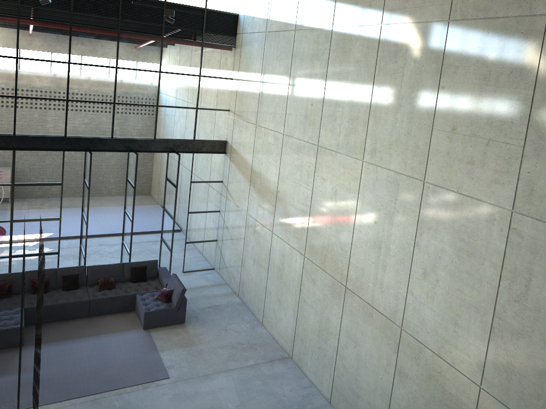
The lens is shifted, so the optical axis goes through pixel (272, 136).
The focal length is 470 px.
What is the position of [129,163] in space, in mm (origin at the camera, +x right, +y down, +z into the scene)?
(-3814, 720, 12465)

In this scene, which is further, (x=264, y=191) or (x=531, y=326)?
(x=264, y=191)

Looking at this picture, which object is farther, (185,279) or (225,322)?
(185,279)

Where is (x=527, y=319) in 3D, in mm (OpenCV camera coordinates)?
(2902, 2095, 5332)

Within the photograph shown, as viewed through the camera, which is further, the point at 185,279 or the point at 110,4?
the point at 185,279

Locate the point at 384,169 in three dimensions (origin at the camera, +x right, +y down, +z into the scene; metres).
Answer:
(1.79, 0.54, 7.50)

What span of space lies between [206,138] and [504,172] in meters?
8.69

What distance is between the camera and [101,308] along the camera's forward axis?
10.6 meters

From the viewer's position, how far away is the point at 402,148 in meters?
7.17

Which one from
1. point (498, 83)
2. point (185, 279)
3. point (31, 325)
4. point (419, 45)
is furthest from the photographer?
point (185, 279)

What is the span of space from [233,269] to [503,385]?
797 cm

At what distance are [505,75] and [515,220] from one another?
5.68ft

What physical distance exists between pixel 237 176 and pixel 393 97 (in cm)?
612

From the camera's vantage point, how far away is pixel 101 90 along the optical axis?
1149cm

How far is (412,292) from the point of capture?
689 cm

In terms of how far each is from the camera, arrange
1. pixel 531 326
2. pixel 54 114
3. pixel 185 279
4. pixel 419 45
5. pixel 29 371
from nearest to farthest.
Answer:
1. pixel 531 326
2. pixel 419 45
3. pixel 29 371
4. pixel 54 114
5. pixel 185 279

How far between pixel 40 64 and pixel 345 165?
7.42 m

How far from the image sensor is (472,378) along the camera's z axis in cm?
594

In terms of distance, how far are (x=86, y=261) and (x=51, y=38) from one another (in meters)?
6.39

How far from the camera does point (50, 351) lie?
920cm

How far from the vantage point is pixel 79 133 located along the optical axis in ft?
37.5

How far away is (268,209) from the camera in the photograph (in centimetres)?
1093

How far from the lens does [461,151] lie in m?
6.21
